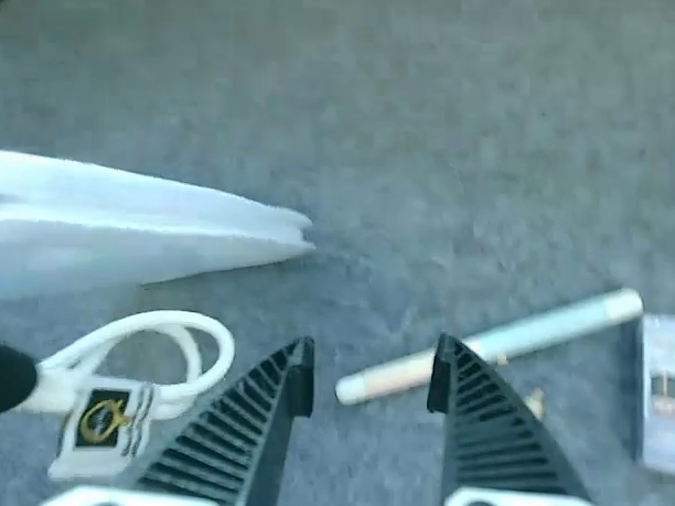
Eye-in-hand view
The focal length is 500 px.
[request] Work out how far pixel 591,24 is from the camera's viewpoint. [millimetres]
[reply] about 301 mm
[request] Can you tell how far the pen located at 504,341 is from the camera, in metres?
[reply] about 0.223 m
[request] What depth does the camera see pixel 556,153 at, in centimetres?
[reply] about 26.7 cm
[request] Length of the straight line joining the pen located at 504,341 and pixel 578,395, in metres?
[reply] about 0.037 m
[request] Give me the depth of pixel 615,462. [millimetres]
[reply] about 197 mm
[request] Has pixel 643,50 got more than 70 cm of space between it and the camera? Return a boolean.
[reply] false
